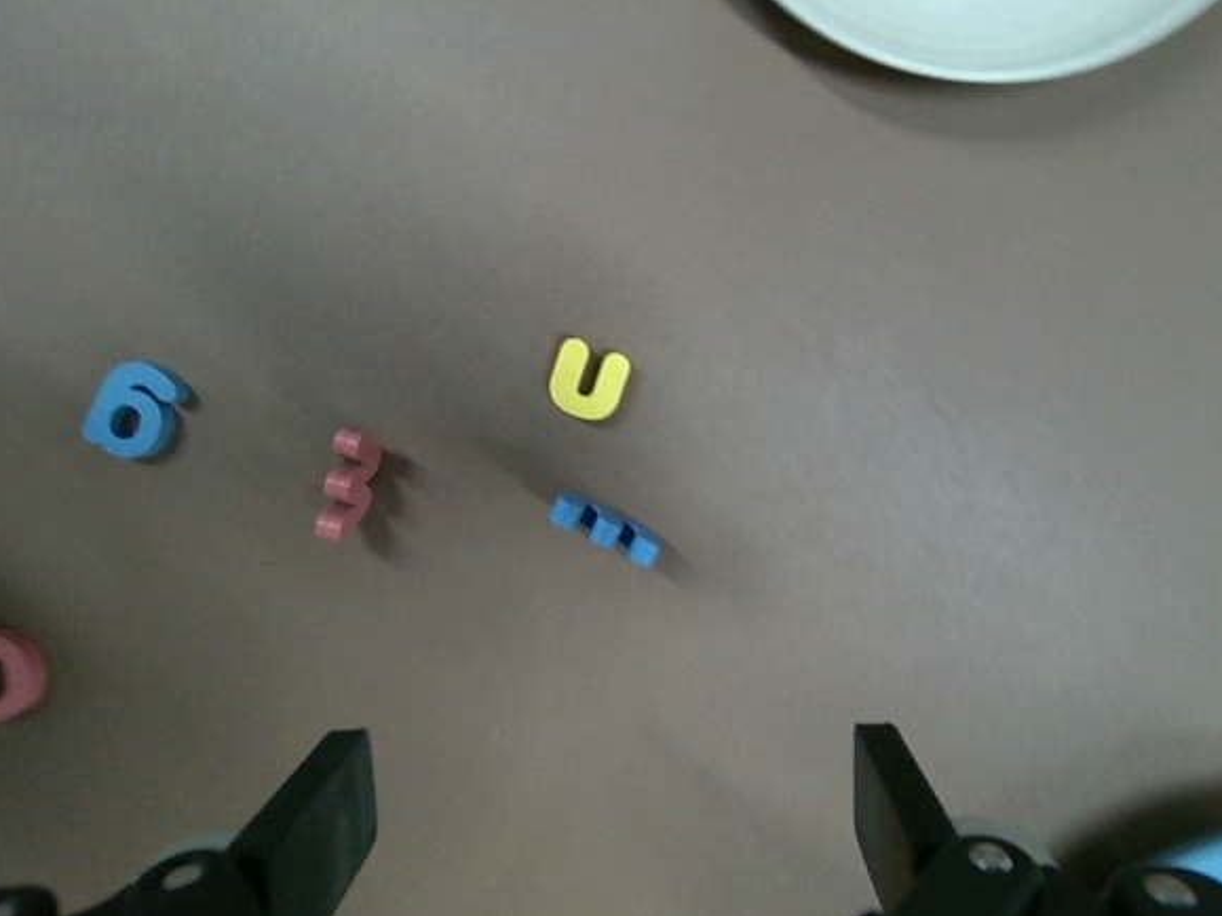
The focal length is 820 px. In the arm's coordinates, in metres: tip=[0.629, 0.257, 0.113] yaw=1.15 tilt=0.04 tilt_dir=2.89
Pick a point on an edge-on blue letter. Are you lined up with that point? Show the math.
Edge-on blue letter: at (608, 530)
Going straight down, the gripper lands at: (637, 588)
Gap right in the image ≈ -0.008 m
Gap up in the image ≈ 0.024 m
Image right, in the arm's axes = (cos(yaw), sin(yaw)) = (cos(1.15), sin(1.15)) = (0.408, 0.913)
Image up, in the arm's axes = (-sin(yaw), cos(yaw)) = (-0.913, 0.408)
Move = gap right × image right + gap up × image up = -0.008 × (0.408, 0.913) + 0.024 × (-0.913, 0.408) = (-0.025, 0.002) m
Target = tip + move = (0.629, 0.257) + (-0.025, 0.002) = (0.604, 0.259) m
Distance to move = √((-0.025)² + 0.002²) = 0.025 m
Lined up (within 0.02 m)? 0.025 ≥ 0.02, so no
